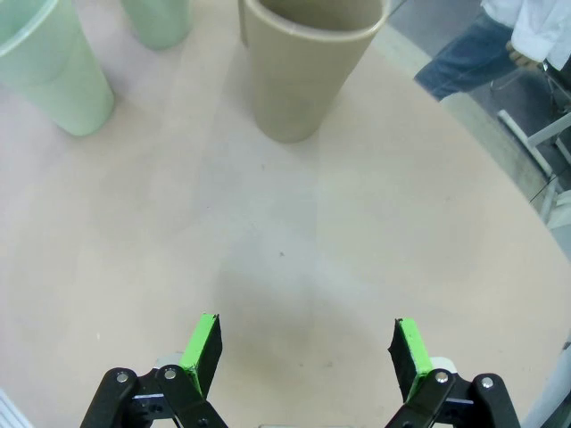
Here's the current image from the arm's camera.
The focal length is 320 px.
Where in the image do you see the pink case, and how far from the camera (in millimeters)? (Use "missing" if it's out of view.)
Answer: missing
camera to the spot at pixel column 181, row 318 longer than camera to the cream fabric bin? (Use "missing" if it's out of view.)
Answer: missing
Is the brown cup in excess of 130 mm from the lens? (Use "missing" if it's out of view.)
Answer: Yes
